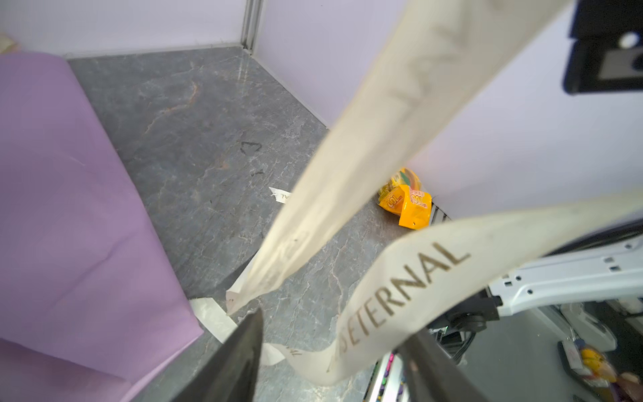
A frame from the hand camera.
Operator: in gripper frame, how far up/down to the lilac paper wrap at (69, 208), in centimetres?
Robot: You'd move 3.3 centimetres down.
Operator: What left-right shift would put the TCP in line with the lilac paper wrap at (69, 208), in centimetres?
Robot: Probably 27.7 centimetres to the left.
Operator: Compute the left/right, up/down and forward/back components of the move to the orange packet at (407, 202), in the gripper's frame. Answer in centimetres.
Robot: You'd move 18.0 centimetres to the right, 13.5 centimetres down and 36.3 centimetres forward.
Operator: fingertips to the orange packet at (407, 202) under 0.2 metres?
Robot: nope
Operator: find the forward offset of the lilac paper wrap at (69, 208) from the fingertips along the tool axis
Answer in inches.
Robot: 6.2 inches ahead.
